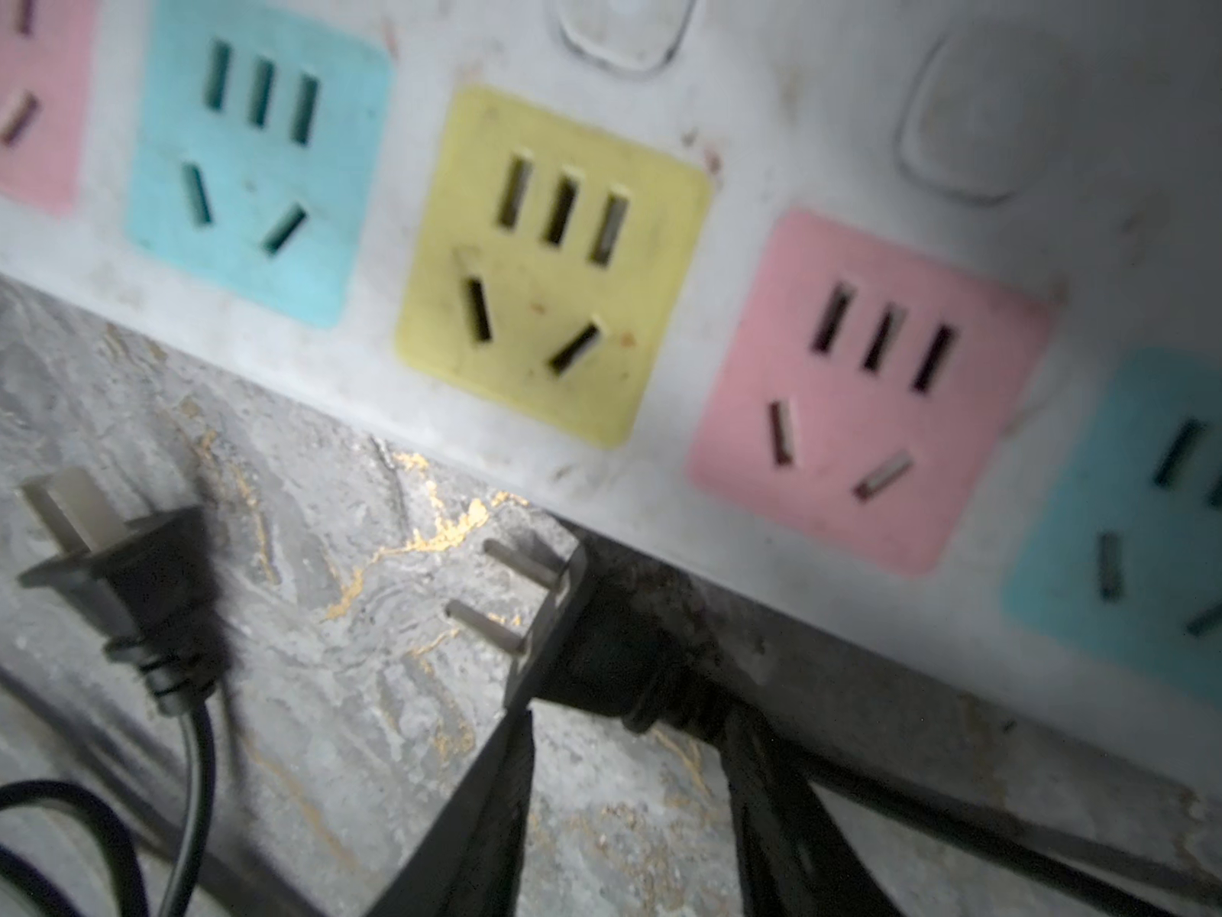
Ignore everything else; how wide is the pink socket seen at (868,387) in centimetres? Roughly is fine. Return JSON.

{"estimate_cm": 3}

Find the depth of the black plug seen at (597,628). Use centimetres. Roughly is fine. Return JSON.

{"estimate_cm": 9}

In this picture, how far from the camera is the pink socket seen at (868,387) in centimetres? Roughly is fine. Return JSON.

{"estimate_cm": 6}

